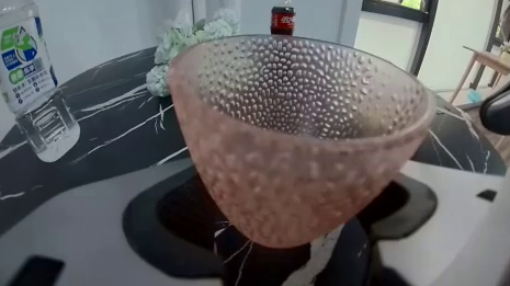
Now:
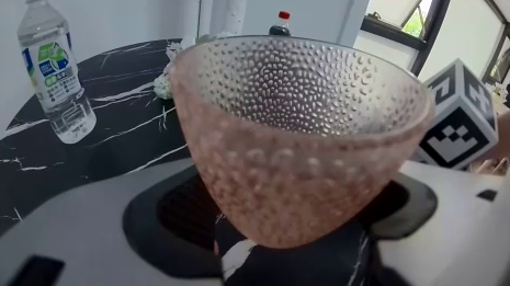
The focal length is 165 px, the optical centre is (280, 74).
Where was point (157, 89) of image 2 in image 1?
[150, 84]
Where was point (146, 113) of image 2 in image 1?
[140, 115]
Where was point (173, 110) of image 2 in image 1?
[172, 107]
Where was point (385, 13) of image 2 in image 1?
out of view
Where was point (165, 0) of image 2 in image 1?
[156, 10]
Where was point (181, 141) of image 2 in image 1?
[180, 143]
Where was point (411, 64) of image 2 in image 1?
[417, 38]
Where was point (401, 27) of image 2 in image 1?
[401, 3]
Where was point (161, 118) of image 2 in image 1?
[158, 118]
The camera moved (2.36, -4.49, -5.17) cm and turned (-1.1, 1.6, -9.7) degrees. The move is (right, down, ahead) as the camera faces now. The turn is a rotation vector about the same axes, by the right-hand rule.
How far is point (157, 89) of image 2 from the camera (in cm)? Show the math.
Same point in image 1: (150, 84)
Lens distortion: too large to triangulate
Depth ≈ 24.1 cm
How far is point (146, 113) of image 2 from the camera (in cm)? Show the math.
Same point in image 1: (140, 115)
Lens distortion: too large to triangulate
Depth ≈ 21.9 cm
